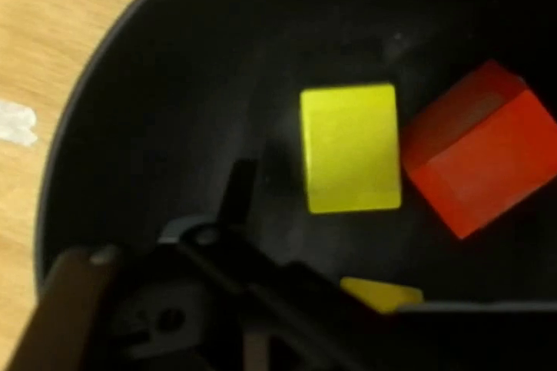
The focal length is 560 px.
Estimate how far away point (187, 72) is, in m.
0.155
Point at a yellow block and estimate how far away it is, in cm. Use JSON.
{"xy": [352, 148], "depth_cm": 16.3}
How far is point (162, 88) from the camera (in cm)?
15.0
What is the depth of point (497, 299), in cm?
19.1
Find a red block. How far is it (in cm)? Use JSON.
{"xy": [495, 158], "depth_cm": 15.1}
